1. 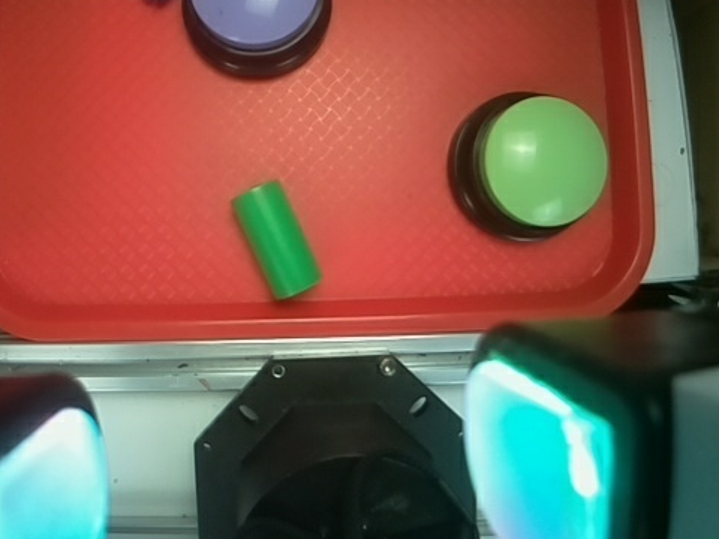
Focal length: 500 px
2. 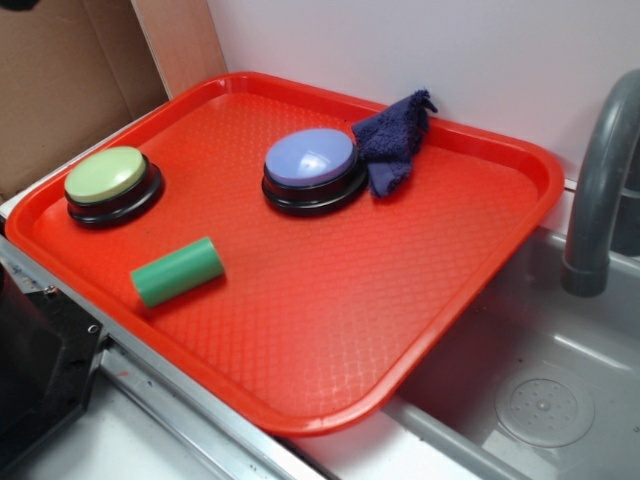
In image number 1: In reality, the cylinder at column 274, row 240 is 30 millimetres wide.
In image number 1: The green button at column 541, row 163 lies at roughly 265 millimetres from the camera.
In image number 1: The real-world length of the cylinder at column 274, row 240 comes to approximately 63 millimetres.
